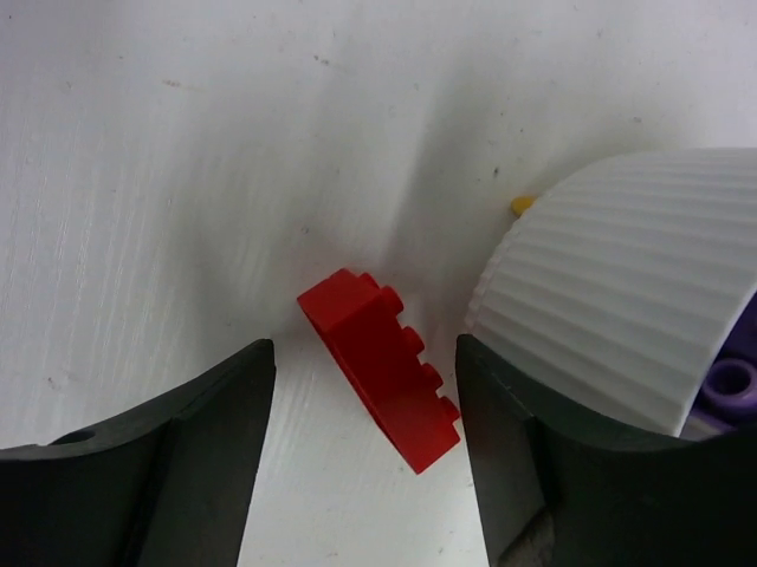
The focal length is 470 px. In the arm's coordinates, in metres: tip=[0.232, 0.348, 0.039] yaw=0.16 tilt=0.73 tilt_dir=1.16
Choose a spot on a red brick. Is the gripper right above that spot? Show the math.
Red brick: pixel (380, 367)
Where the gripper would land: (364, 347)
Offset right in the image ≈ -0.001 m
Offset up in the image ≈ -0.001 m
Image right, in the arm's axes = (cos(yaw), sin(yaw)) = (cos(0.16), sin(0.16)) = (0.987, 0.159)
Image up, in the arm's axes = (-sin(yaw), cos(yaw)) = (-0.159, 0.987)
Move = offset right × image right + offset up × image up = -0.001 × (0.987, 0.159) + (-0.001) × (-0.159, 0.987) = (-0.001, -0.001) m
New position = tip + move = (0.232, 0.348) + (-0.001, -0.001) = (0.231, 0.347) m
Distance to move = √((-0.001)² + (-0.001)²) = 0.001 m
Lined up (within 0.02 m)? 0.001 < 0.02, so yes
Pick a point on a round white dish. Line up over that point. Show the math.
Round white dish: pixel (628, 319)
Where the gripper would land: (364, 347)
Offset right in the image ≈ 0.035 m
Offset up in the image ≈ 0.024 m
Image right, in the arm's axes = (cos(yaw), sin(yaw)) = (cos(0.16), sin(0.16)) = (0.987, 0.159)
Image up, in the arm's axes = (-sin(yaw), cos(yaw)) = (-0.159, 0.987)
Move = offset right × image right + offset up × image up = 0.035 × (0.987, 0.159) + 0.024 × (-0.159, 0.987) = (0.031, 0.029) m
New position = tip + move = (0.232, 0.348) + (0.031, 0.029) = (0.263, 0.377) m
Distance to move = √(0.031² + 0.029²) = 0.042 m
Lined up already (within 0.02 m)? 0.042 ≥ 0.02, so no
